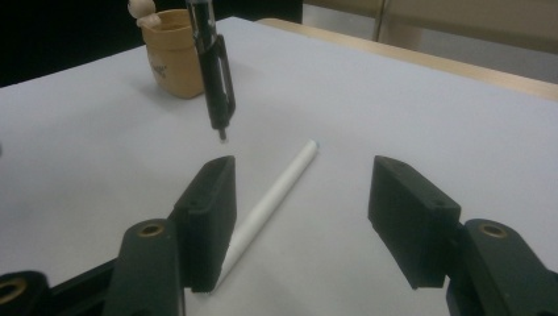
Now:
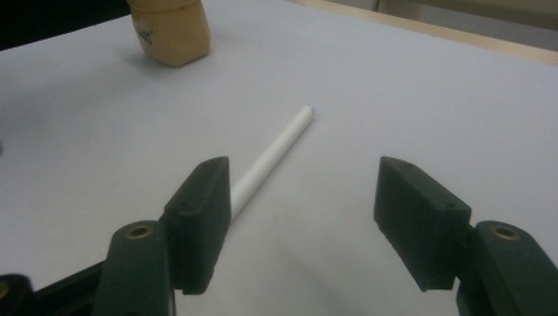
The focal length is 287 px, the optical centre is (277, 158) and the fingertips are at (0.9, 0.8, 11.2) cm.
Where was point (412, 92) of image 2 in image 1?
[411, 125]
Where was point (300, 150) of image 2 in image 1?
[305, 184]
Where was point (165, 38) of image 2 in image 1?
[177, 73]
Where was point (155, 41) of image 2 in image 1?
[169, 75]
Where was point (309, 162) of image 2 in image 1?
[314, 195]
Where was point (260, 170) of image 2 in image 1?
[267, 205]
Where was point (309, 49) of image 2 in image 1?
[315, 82]
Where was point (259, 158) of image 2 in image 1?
[267, 193]
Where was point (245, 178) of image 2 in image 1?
[252, 215]
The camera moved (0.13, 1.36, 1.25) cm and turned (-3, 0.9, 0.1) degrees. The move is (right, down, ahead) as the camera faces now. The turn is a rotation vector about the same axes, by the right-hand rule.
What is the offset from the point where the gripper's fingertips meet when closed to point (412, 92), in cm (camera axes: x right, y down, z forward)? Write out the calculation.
Same point in image 1: (411, 125)
Lens distortion: small
With the camera's turn undone = (411, 125) rotated by (3, -0.9, -0.1) degrees = (406, 110)
Shift in y = 110 - 92 = 18 px
Pixels from centre = 110 - 158 = -48 px
Depth = (focal length × move down - pixels from centre × move ahead) / shift = (287 × 1.36 - (-48) × 1.25) / 18 = (390.32 - (-60)) / 18 = 450.32 / 18 = 25.0 cm
Right of the camera = (x - centre x) × depth / focal length = (412 - 277) × 25.0 / 287 = 11.8 cm
Down from the camera = (y - centre y) × depth / focal length = (92 - 158) × 25.0 / 287 = -5.7 cm
From the fingertips = (right, down, depth) - fingertips = (11.8, -5.7, 25.0) - (0.9, 0.8, 11.2) = (10.9, -6.5, 13.8) cm
Between the fingers? no
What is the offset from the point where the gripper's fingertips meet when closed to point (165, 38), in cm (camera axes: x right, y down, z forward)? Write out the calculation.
Same point in image 1: (177, 73)
Lens distortion: small
With the camera's turn undone = (177, 73) rotated by (3, -0.9, -0.1) degrees = (170, 56)
Shift in y = 56 - 38 = 18 px
Pixels from centre = 56 - 158 = -102 px
Depth = (focal length × move down - pixels from centre × move ahead) / shift = (287 × 1.36 - (-102) × 1.25) / 18 = (390.32 - (-127.5)) / 18 = 517.82 / 18 = 28.8 cm
Right of the camera ≈ -11.4 cm
Down from the camera ≈ -12.2 cm
From the fingertips = (right, down, depth) - fingertips = (-11.4, -12.2, 28.8) - (0.9, 0.8, 11.2) = (-12.3, -13.0, 17.6) cm
Between the fingers? no
